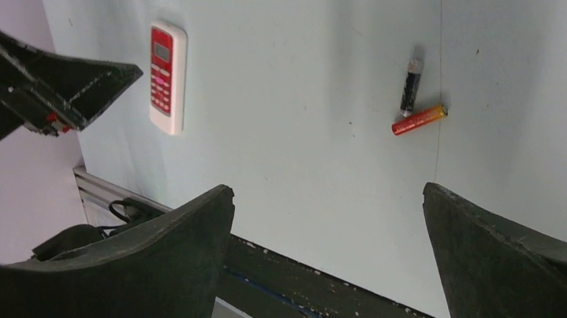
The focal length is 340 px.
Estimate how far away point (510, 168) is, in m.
0.23
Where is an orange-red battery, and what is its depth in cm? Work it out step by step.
Pixel: (431, 114)
Endpoints: (392, 129), (446, 109)
Apparent size = √((446 - 392)² + (129 - 109)²) = 58 px
Actual size ≈ 4.3 cm
Distance from the camera = focal length × actual size / apparent size = 340 × 4.3 / 58 = 25.2 cm
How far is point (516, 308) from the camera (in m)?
0.08
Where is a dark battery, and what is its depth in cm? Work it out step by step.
Pixel: (415, 66)
Endpoints: (405, 115), (417, 59)
Apparent size = √((417 - 405)² + (115 - 59)²) = 57 px
Actual size ≈ 4.2 cm
Distance from the camera = focal length × actual size / apparent size = 340 × 4.2 / 57 = 25.1 cm
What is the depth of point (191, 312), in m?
0.10
